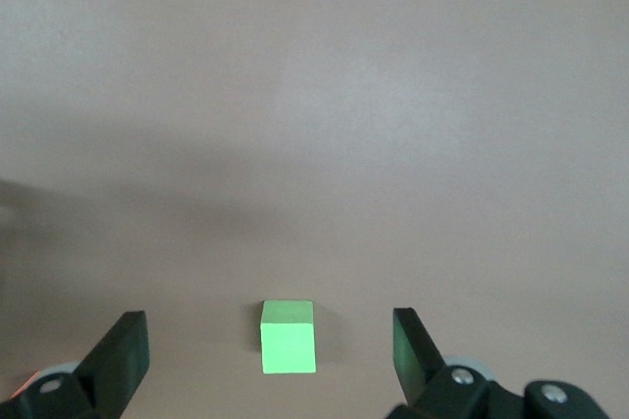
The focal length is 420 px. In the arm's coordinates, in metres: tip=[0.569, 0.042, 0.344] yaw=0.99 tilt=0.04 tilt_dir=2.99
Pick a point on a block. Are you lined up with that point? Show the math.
Block: at (288, 336)
Where the gripper would land: (292, 188)
Error right in the picture ≈ -0.005 m
Error up in the picture ≈ -0.155 m
Picture right, in the arm's axes = (cos(yaw), sin(yaw)) = (cos(0.99), sin(0.99)) = (0.549, 0.836)
Picture up, in the arm's axes = (-sin(yaw), cos(yaw)) = (-0.836, 0.549)
Move = error right × picture right + error up × picture up = -0.005 × (0.549, 0.836) + (-0.155) × (-0.836, 0.549) = (0.127, -0.089) m
Goal = tip + move = (0.569, 0.042) + (0.127, -0.089) = (0.696, -0.047) m
Length of the move = √(0.127² + (-0.089)²) = 0.155 m
Lined up (within 0.02 m)? 0.155 ≥ 0.02, so no
